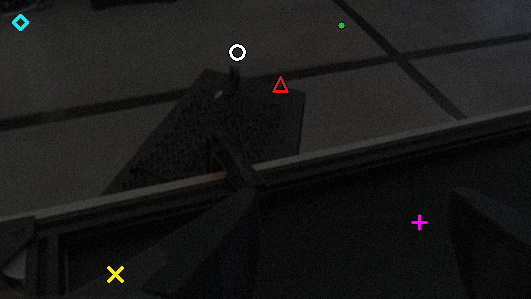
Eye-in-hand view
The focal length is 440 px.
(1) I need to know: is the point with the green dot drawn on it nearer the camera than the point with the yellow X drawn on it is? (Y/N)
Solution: N
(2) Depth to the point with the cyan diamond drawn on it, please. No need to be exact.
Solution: around 8 ft
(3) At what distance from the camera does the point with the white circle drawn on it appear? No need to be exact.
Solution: around 8 ft
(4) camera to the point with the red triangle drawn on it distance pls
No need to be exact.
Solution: around 7 ft
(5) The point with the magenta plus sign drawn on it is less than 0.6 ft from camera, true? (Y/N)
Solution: N
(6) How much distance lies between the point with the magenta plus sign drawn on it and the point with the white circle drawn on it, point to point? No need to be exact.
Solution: around 7 ft
